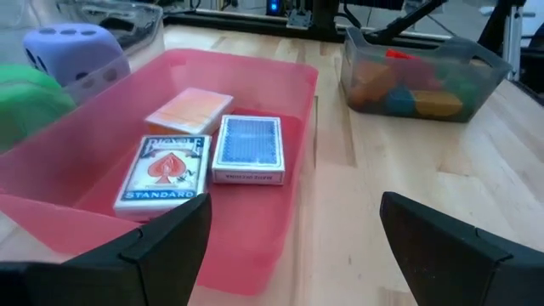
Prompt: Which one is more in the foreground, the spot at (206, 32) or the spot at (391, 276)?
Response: spot at (391, 276)

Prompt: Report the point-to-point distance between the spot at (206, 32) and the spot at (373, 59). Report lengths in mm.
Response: 425

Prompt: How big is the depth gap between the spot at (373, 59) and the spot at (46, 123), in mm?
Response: 128

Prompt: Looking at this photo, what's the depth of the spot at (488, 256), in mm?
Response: 60

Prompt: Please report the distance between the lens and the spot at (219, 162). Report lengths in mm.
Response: 250

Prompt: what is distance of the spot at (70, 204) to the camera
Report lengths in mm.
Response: 220

